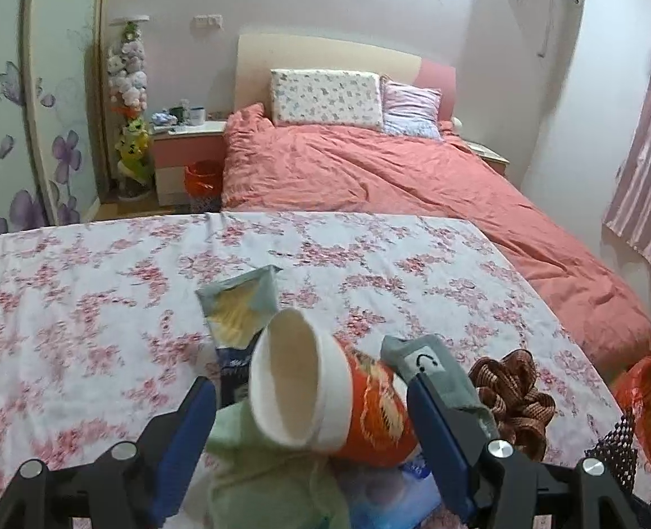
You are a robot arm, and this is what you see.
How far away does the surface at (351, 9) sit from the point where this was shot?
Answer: Maybe 173.1cm.
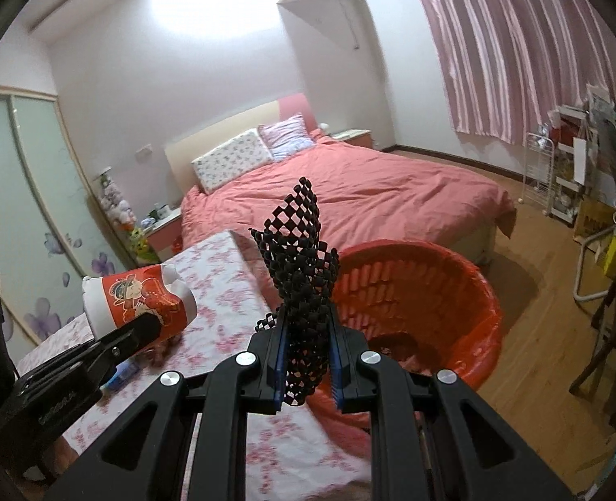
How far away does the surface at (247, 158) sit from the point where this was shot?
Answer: Maybe 201.6cm.
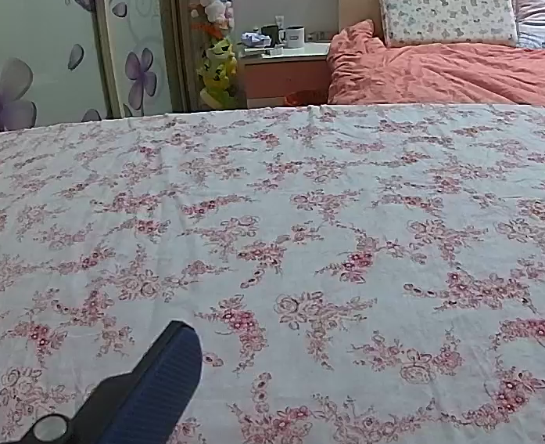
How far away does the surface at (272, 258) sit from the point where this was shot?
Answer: Maybe 39.1cm.
